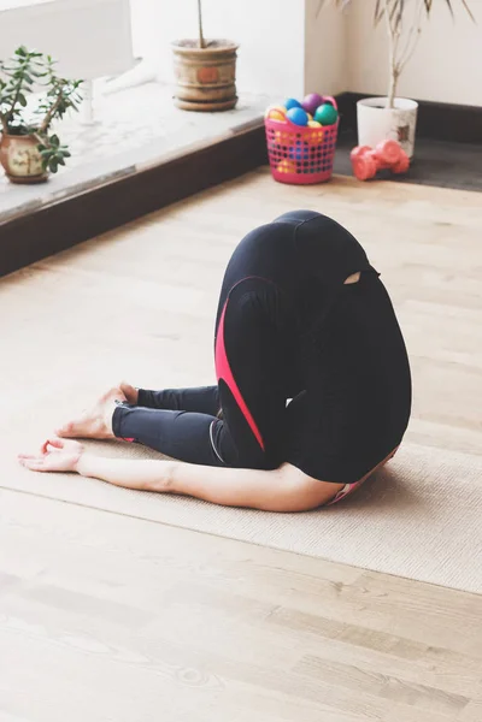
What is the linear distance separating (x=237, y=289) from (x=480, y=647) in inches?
31.4

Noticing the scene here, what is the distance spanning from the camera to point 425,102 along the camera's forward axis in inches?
214

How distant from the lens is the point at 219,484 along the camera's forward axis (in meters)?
2.39

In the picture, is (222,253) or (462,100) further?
(462,100)

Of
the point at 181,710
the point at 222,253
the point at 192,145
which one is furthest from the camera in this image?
the point at 192,145

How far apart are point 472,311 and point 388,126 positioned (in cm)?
170

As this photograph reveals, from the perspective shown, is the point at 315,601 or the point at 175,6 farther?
the point at 175,6

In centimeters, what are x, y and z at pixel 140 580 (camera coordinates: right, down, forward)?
(-19, 41, 216)

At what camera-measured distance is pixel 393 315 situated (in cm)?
238

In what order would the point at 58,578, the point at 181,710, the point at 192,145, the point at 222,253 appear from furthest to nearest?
the point at 192,145 > the point at 222,253 > the point at 58,578 > the point at 181,710

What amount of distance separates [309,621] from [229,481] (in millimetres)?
426

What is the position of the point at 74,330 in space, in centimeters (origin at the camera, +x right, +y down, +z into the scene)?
(-48, -9, 336)

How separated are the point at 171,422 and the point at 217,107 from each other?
9.41 feet

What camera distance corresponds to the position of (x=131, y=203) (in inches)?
173

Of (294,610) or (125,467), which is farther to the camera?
(125,467)

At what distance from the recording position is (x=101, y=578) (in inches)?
85.2

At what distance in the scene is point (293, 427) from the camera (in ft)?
7.67

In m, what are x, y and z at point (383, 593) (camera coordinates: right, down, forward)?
(0.26, 0.42, 2.12)

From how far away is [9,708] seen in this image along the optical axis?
1.82 metres

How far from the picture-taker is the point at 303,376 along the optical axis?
7.54 ft

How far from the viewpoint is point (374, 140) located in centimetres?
503

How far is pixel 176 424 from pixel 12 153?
1823 mm

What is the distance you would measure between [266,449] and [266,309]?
0.29 metres
